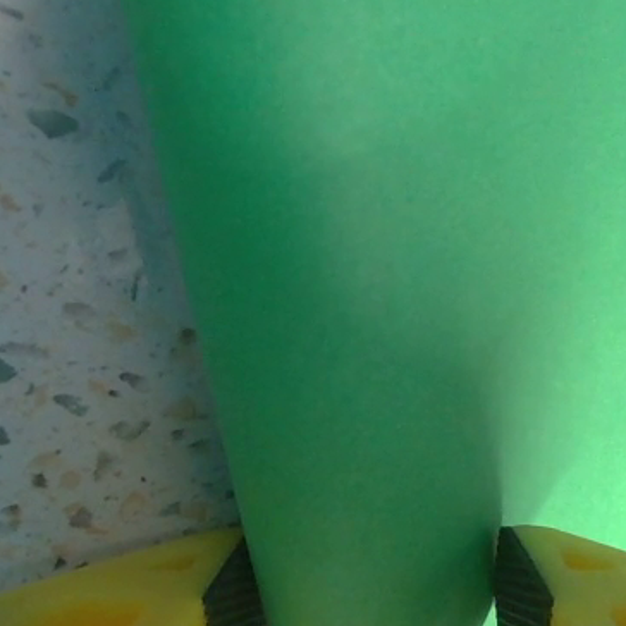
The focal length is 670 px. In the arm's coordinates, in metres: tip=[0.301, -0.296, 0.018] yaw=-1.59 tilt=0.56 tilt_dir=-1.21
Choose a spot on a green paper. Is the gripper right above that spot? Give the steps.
Green paper: pixel (420, 243)
Going straight down, the gripper lands at: (377, 556)
Error right in the image: about 0.004 m
Error up in the image: about 0.044 m
Image right, in the arm's axes = (cos(yaw), sin(yaw)) = (cos(-1.59), sin(-1.59)) = (-0.019, -1.000)
Image up, in the arm's axes = (-sin(yaw), cos(yaw)) = (1.000, -0.019)
Move = error right * image right + error up * image up = 0.004 * (-0.019, -1.000) + 0.044 * (1.000, -0.019) = (0.044, -0.005) m
New position = tip + move = (0.301, -0.296) + (0.044, -0.005) = (0.345, -0.301) m
Length of the move = sqrt(0.044^2 + (-0.005)^2) = 0.044 m
Lined up (within 0.02 m)? 0.044 >= 0.02, so no
